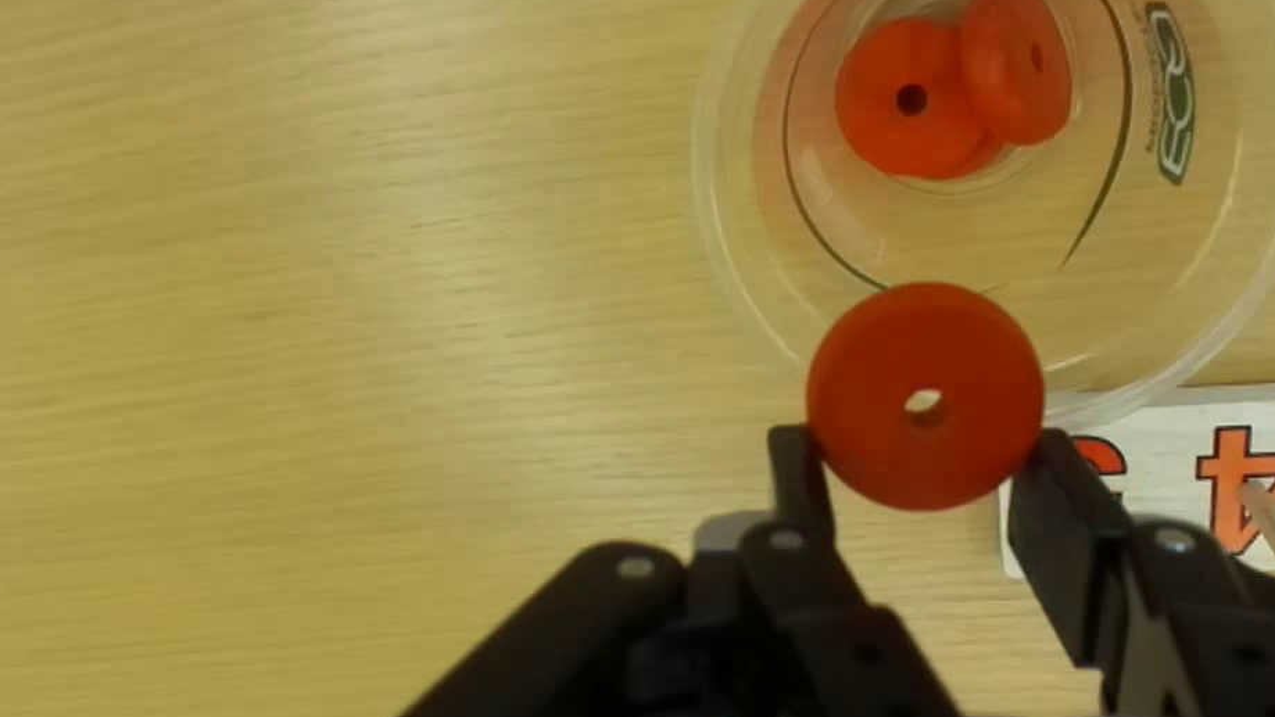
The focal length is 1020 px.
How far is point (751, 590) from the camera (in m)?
0.116
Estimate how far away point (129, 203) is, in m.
0.295
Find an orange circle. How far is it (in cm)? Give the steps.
Pixel: (924, 352)
Endpoints: (806, 397), (1044, 397)
Span in the image = 1044 − 806 = 238 px
Actual span ≈ 3.7 cm
Distance = focal length × actual span / span in the image = 1020 × 3.7 / 238 = 15.9 cm
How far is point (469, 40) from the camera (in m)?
0.266
